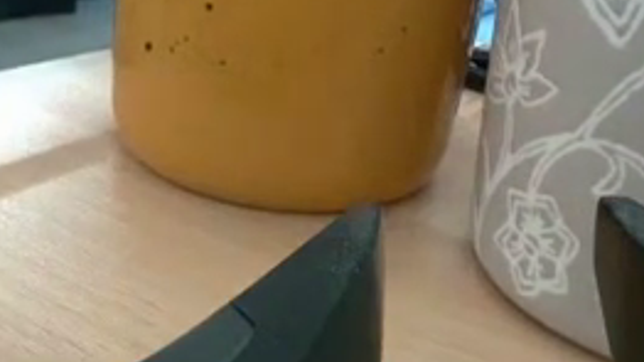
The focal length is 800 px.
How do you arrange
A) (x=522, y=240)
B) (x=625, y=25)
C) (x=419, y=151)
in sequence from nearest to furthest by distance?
(x=625, y=25) < (x=522, y=240) < (x=419, y=151)

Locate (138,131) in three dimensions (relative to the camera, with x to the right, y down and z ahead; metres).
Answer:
(-0.048, -0.013, 0.217)

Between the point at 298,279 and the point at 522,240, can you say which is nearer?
the point at 298,279

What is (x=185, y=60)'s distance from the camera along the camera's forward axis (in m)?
0.197

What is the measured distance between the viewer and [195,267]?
0.615 ft

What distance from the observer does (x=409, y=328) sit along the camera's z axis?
177 millimetres

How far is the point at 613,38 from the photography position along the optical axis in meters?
0.141

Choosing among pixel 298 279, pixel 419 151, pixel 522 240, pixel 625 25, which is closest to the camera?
pixel 298 279

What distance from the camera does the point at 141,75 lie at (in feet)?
0.686

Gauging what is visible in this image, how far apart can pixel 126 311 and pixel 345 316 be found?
0.332 ft

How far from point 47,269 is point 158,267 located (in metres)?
0.023

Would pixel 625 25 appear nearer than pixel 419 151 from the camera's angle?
Yes

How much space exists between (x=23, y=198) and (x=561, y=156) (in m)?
0.130

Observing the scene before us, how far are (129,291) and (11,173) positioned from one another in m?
0.061

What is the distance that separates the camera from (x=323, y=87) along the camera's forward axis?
19.4 centimetres

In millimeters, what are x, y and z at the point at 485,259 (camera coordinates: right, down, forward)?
(39, 19, 190)

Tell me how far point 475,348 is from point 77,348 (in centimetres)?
8.0

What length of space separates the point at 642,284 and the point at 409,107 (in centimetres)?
12.4

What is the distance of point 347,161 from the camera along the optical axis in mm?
206

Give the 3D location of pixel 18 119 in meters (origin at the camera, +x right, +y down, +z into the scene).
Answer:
(-0.088, -0.019, 0.244)

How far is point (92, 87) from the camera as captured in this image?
0.276m

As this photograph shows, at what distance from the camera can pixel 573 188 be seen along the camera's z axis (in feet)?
0.515

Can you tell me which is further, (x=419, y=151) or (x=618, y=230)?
(x=419, y=151)
